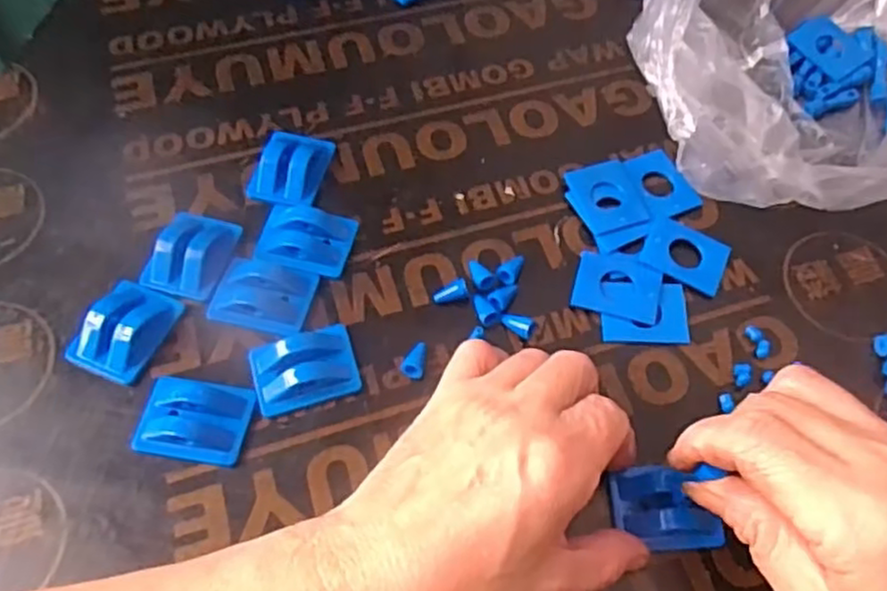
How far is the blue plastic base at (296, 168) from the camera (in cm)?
37.1
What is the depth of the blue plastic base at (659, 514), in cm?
29.3
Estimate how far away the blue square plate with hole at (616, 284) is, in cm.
34.9
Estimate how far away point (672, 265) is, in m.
0.357
